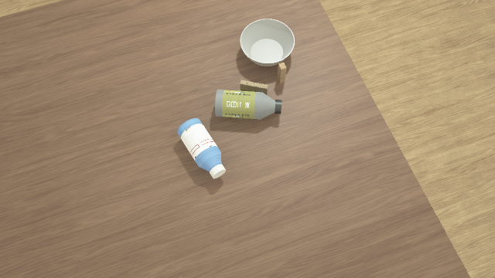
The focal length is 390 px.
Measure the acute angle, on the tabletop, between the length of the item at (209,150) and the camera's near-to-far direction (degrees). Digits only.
31

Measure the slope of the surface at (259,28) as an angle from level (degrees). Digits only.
65

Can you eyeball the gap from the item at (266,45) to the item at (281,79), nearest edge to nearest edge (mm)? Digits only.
12

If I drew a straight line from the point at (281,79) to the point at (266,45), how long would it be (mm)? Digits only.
105

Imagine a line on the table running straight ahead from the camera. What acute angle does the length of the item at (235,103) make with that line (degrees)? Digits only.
83

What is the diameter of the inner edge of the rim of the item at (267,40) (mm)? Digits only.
118

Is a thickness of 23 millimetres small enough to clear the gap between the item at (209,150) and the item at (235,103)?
yes

